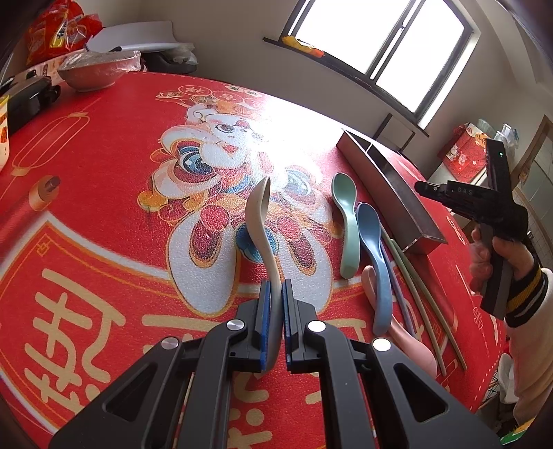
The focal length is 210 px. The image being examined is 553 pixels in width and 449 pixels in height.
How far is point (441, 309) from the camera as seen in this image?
20.3 centimetres

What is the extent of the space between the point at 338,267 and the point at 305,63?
1285 millimetres

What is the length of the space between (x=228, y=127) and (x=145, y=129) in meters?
0.119

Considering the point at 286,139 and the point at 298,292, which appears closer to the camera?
the point at 298,292

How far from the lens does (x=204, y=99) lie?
0.326m

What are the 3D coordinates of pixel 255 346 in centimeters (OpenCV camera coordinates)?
(-0.7, 4.4, 7.2)

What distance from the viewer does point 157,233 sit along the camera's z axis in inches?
5.25

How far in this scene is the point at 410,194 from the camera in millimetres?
319

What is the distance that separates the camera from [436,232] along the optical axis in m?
0.263

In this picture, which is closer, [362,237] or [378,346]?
[378,346]

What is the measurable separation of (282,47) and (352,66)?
22.13 inches

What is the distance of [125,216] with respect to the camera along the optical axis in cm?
13.0

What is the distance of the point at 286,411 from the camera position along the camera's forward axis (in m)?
0.090

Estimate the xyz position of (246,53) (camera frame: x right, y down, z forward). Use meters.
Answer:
(-0.157, -0.983, 0.877)

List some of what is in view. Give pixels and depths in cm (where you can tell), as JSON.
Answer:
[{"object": "red tablecloth", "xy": [103, 180], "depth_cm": 13.8}, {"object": "pink spoon", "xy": [408, 338], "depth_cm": 14.0}, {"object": "green spoon", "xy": [345, 221], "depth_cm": 20.2}, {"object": "cream spoon", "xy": [257, 214], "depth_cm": 13.9}, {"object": "covered bowl", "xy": [93, 70]}, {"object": "blue spoon", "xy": [374, 255], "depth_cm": 18.6}]

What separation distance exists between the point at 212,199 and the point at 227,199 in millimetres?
14

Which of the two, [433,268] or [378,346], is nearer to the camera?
[378,346]

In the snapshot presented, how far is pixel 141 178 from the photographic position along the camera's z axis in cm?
15.8
